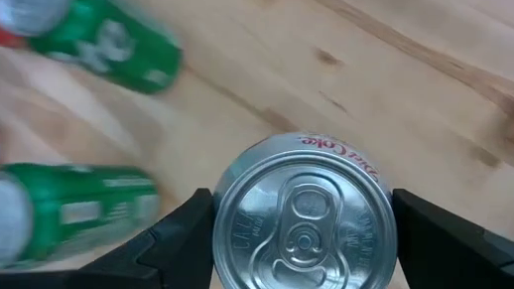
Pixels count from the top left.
### Does the green can located at (50,212) have to be shifted right or left in the frame to come in line with the gripper?
right

### Pretend the robot grabs the silver-topped can located at (306,234) and brings it to the green can located at (50,212). Does the gripper carry it left or right in the frame?
left

### Should the gripper move up or down in the image if it needs to get away from the green can located at (50,212)?
up

